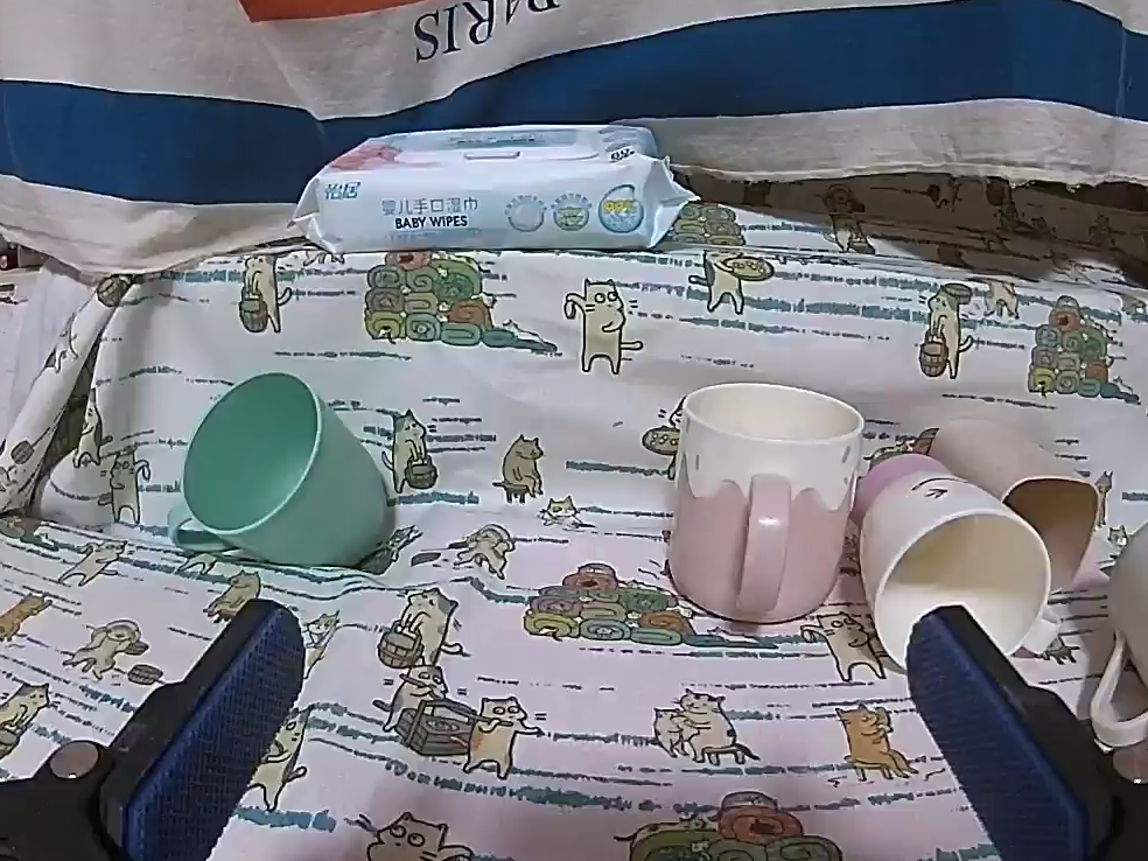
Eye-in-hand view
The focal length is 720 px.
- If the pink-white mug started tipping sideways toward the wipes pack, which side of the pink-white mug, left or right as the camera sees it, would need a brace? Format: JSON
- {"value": "left"}
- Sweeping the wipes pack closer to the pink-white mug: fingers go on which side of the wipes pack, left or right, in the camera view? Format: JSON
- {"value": "left"}
